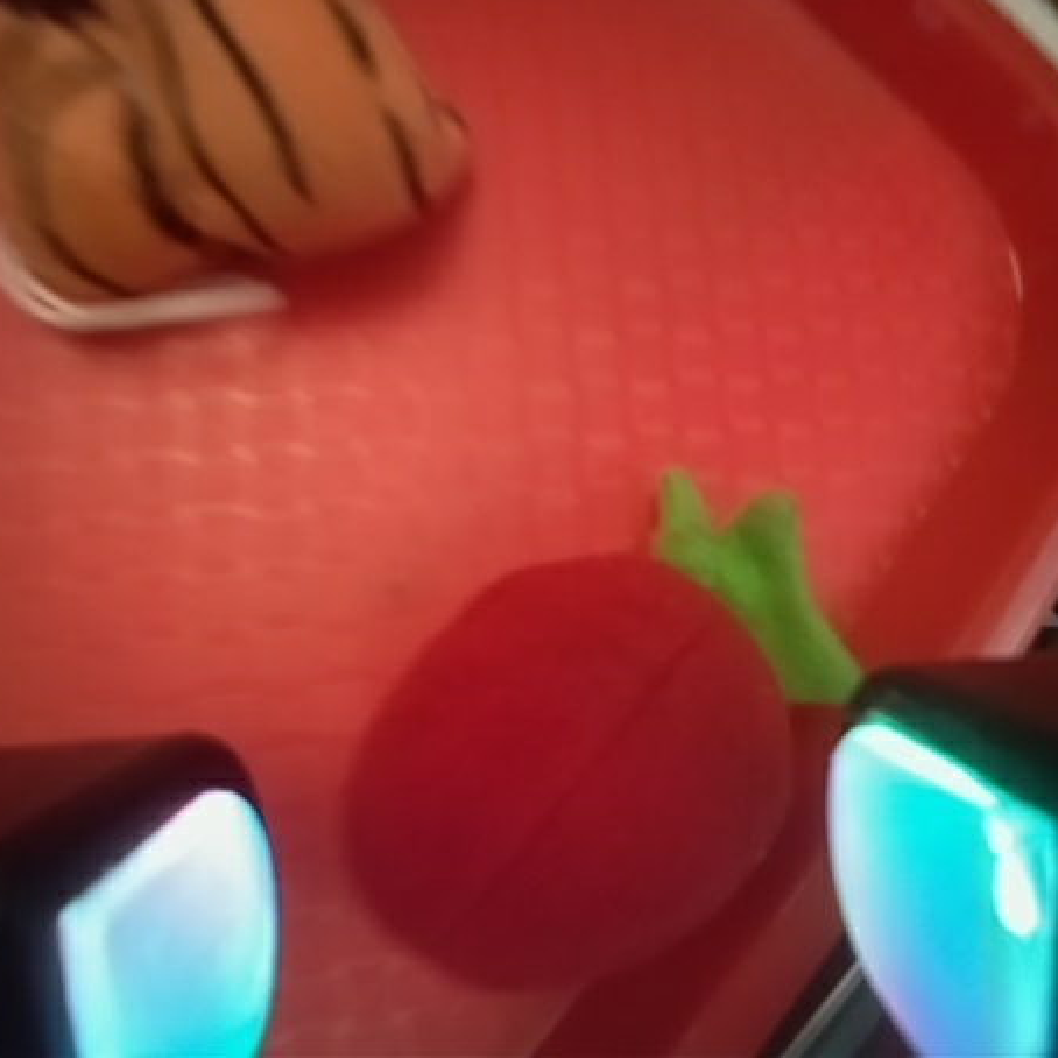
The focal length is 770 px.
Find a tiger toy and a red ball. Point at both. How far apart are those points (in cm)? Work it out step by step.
Tiger toy: pixel (203, 113), depth ≈ 8.1 cm
Red ball: pixel (574, 756), depth ≈ 7.4 cm
Offset across the image ≈ 7.9 cm
Depth offset = 8.1 - 7.4 = 0.7 cm
Total distance = √(offset across the image² + depth offset²) = √(7.9² + 0.7²) = 7.9 cm
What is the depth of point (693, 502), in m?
0.112
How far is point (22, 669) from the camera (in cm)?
10.1
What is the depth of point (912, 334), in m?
0.133
